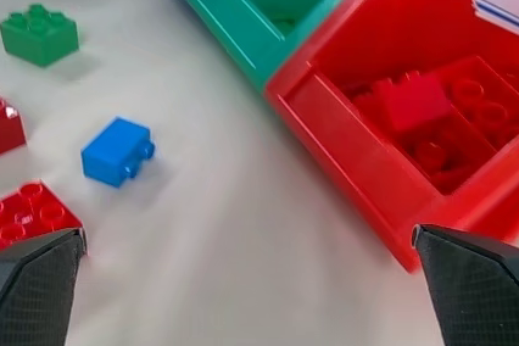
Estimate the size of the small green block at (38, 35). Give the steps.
Physical span ≈ 4.6 cm
Opposite edges: (5, 49), (74, 21)
Span in the image = sqrt((74 - 5)^2 + (49 - 21)^2) = 74 px
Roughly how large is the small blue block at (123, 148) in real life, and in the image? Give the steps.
Physical span ≈ 3.6 cm
Opposite edges: (93, 178), (145, 127)
Span in the image = sqrt((145 - 93)^2 + (178 - 127)^2) = 73 px
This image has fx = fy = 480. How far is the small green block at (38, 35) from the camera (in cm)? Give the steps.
Distance = focal length * physical span / span in the image = 480 * 4.6 / 74 = 29.8 cm
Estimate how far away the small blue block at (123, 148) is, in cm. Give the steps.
Distance = focal length * physical span / span in the image = 480 * 3.6 / 73 = 23.7 cm
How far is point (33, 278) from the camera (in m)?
0.077
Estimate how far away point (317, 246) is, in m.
0.216
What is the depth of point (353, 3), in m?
0.222
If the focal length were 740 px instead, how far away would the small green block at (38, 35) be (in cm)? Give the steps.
Distance = focal length * physical span / span in the image = 740 * 4.6 / 74 = 46.0 cm
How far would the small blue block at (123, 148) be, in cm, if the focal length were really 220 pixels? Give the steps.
Distance = focal length * physical span / span in the image = 220 * 3.6 / 73 = 10.8 cm
